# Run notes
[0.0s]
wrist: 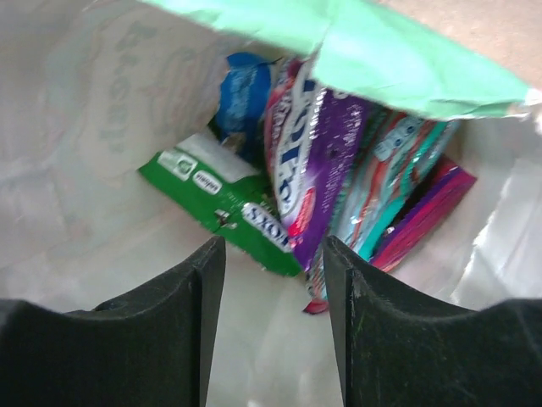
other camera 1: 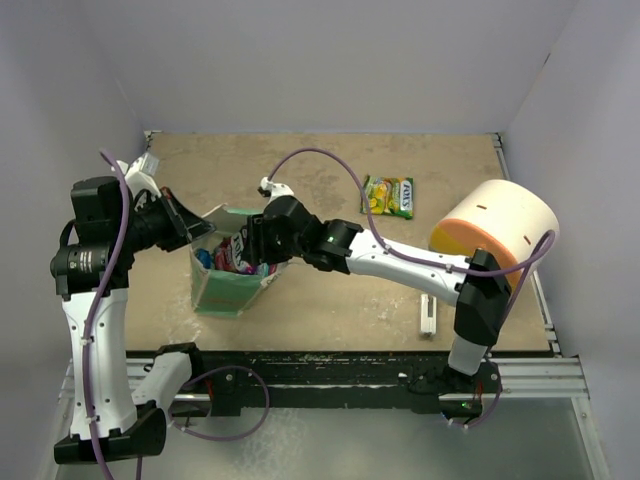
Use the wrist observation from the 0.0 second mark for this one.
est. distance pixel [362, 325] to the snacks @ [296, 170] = 4.7 inches
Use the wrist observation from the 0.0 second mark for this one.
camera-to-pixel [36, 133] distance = 6.2 inches
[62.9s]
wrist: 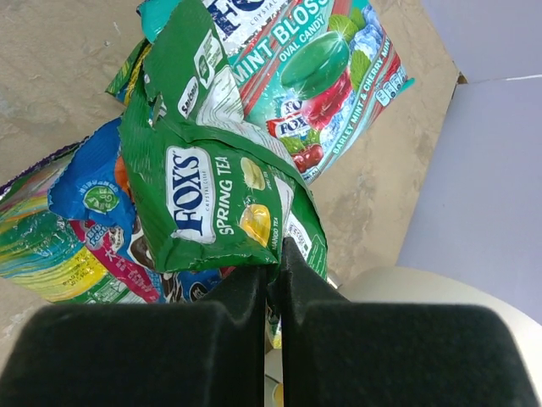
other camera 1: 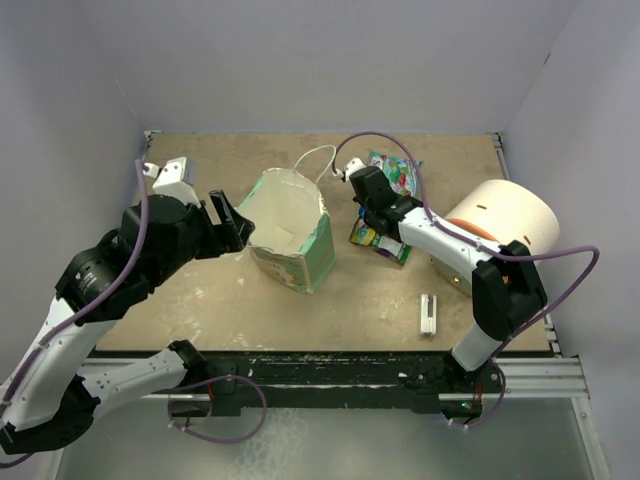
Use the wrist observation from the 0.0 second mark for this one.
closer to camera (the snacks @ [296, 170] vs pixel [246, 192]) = The snacks @ [296, 170]
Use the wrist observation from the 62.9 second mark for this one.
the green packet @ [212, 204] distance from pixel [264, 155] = 1.7 inches
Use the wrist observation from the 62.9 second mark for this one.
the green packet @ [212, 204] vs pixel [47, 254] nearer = The green packet @ [212, 204]
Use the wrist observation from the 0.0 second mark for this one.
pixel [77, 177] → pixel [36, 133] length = 1.3 inches
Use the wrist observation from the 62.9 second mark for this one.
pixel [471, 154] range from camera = 21.1 inches
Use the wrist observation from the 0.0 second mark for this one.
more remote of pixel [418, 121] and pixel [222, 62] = Pixel [222, 62]
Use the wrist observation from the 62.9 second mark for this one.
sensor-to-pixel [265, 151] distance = 5.8 inches
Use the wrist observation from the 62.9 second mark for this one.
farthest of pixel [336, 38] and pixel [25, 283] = Pixel [336, 38]
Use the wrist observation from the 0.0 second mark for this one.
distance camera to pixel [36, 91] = 5.9 inches
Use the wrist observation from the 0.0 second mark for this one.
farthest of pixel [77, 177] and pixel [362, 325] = Pixel [77, 177]
